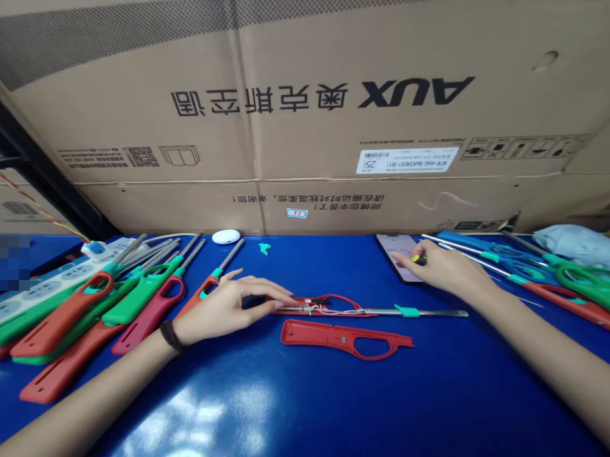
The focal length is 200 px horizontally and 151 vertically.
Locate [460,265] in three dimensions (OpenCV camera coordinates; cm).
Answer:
(20.1, 6.5, 29.7)

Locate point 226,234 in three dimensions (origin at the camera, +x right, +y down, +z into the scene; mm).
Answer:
(-175, 17, 427)

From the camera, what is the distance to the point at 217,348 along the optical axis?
23.6cm

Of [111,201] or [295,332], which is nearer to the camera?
[295,332]

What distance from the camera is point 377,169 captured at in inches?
14.01

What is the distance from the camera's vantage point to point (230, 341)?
0.244 meters

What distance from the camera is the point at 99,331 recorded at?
0.742ft

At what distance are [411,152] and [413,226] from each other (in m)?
0.217

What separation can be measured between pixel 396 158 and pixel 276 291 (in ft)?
1.060

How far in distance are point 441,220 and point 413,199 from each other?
108 mm

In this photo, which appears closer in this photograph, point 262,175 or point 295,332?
point 295,332

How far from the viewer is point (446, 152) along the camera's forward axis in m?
0.343

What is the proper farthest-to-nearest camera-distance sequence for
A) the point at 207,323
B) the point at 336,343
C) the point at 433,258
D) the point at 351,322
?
1. the point at 433,258
2. the point at 351,322
3. the point at 336,343
4. the point at 207,323

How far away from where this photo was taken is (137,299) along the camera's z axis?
25.9cm

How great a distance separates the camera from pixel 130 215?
16.13 inches

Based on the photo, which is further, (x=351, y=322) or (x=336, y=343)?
(x=351, y=322)

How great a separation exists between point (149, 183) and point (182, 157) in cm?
10.3

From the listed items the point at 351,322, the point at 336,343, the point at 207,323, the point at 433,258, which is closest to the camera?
the point at 207,323

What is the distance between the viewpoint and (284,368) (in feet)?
0.730

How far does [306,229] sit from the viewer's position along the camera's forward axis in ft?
1.508

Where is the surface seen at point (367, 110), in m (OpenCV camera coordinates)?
(0.089, -0.231, 0.316)

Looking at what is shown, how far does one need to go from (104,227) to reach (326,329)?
1.784ft

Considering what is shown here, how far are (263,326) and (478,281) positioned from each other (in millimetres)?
275
